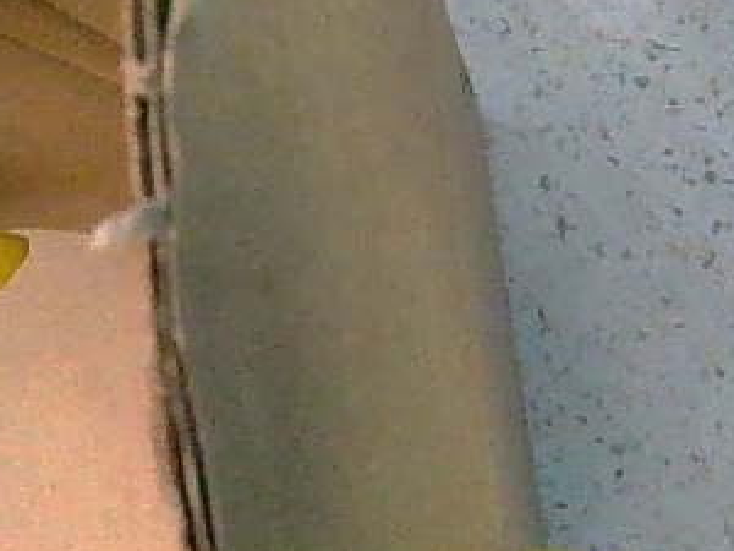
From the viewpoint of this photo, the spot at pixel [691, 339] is 23.4 centimetres away.
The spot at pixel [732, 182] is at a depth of 23.2 centimetres.
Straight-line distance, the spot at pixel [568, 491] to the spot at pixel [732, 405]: 4.6 centimetres.
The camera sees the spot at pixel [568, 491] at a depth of 23.8 centimetres.
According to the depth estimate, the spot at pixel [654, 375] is 23.5 centimetres from the camera.
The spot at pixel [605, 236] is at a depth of 23.7 centimetres.
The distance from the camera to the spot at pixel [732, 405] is 23.2 centimetres.
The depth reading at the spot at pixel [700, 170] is 23.3 centimetres.
